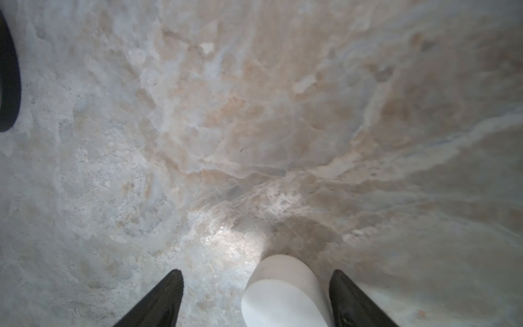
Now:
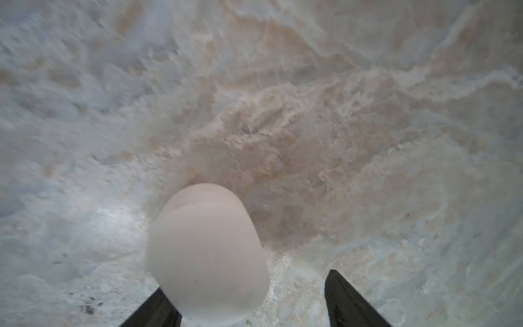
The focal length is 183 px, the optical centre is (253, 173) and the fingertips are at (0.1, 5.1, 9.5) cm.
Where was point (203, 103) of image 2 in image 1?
[183, 221]
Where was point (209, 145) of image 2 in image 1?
[192, 244]
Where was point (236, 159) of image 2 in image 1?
[209, 251]
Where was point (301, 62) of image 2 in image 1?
[229, 186]
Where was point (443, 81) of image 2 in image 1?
[386, 159]
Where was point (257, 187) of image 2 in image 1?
[227, 270]
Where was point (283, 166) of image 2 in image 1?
[241, 255]
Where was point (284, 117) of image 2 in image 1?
[229, 221]
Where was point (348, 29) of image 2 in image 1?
[253, 155]
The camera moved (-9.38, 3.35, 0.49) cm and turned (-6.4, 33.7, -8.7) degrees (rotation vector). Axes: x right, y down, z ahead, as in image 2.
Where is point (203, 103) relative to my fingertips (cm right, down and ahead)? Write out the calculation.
In image 1: (183, 221)
Lens distortion: small
Corrected for the turn = (183, 221) rotated by (6.4, -33.7, 8.7) degrees = (-10, 193)
Shift in x = -10 - 203 = -213 px
Pixels from centre = -10 - 253 = -263 px
Depth = (focal length · move right - pixels from centre · move ahead) / shift = (183 · (-9.38) - (-263) · 0.49) / (-213) = (-1716.54 - (-128.87)) / (-213) = -1587.67 / (-213) = 7.5 cm
Right of the camera ≈ -2.0 cm
Down from the camera ≈ -2.6 cm
From the fingertips = (right, down, depth) - fingertips = (-2.0, -2.6, 7.5) - (0.1, 5.1, 9.5) = (-2.1, -7.7, -2.0) cm
Between the fingers? no
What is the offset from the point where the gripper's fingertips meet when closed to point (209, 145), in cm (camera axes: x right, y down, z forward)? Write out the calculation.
In image 1: (192, 244)
Lens distortion: small
Corrected for the turn = (192, 244) rotated by (6.4, -33.7, 8.7) degrees = (9, 227)
Shift in x = 9 - 209 = -200 px
Pixels from centre = 9 - 253 = -244 px
Depth = (focal length · move right - pixels from centre · move ahead) / shift = (183 · (-9.38) - (-244) · 0.49) / (-200) = (-1716.54 - (-119.56)) / (-200) = -1596.98 / (-200) = 8.0 cm
Right of the camera = (x - centre x) · depth / focal length = (209 - 253) · 8.0 / 183 = -1.9 cm
Down from the camera = (y - centre y) · depth / focal length = (145 - 173) · 8.0 / 183 = -1.2 cm
From the fingertips = (right, down, depth) - fingertips = (-1.9, -1.2, 8.0) - (0.1, 5.1, 9.5) = (-2.0, -6.3, -1.5) cm
Between the fingers? no
